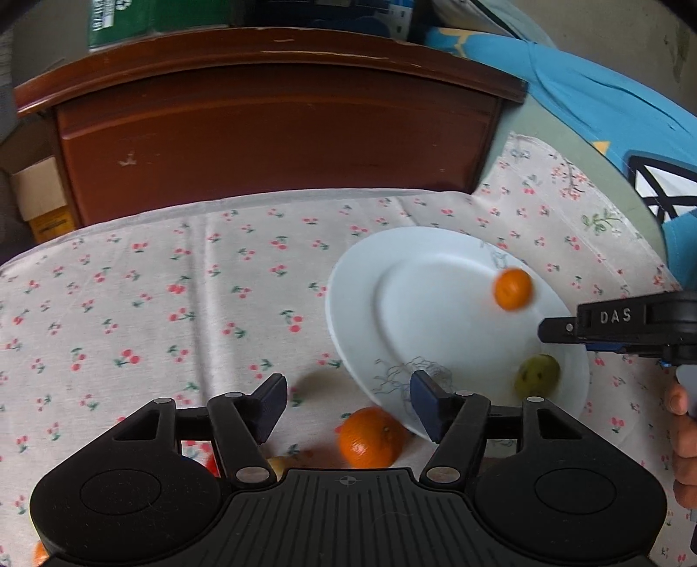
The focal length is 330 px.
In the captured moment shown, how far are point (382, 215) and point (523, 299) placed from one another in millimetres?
157

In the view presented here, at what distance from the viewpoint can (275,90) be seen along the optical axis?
0.708 ft

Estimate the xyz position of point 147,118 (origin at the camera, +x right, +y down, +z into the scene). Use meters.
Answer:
(-0.158, -0.142, 0.187)

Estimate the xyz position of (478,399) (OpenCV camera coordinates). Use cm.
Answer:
(4.2, 3.2, 9.6)

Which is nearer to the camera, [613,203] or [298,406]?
[298,406]

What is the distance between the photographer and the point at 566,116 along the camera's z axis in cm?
23.8

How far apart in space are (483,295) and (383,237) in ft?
0.313

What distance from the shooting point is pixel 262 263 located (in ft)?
0.783

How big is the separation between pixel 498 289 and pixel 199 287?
22.6cm

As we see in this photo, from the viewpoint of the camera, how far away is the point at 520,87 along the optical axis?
0.268 meters

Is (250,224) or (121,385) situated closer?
(121,385)

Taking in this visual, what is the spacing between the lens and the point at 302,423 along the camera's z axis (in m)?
0.162

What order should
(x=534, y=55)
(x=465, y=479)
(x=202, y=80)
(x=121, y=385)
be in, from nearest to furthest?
(x=465, y=479), (x=121, y=385), (x=202, y=80), (x=534, y=55)

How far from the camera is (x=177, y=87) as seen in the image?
0.180 meters

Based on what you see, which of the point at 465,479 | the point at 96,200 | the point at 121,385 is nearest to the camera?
the point at 465,479

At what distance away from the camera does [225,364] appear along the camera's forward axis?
0.584ft

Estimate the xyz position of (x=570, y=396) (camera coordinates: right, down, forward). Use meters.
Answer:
(0.148, 0.064, 0.174)

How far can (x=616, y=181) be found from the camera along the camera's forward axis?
20.9cm

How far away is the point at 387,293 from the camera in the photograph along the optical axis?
23.1cm

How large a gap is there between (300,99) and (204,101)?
7.9 cm

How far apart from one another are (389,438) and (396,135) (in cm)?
27.3

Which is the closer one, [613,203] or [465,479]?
[465,479]

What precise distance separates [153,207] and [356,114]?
7.99 inches
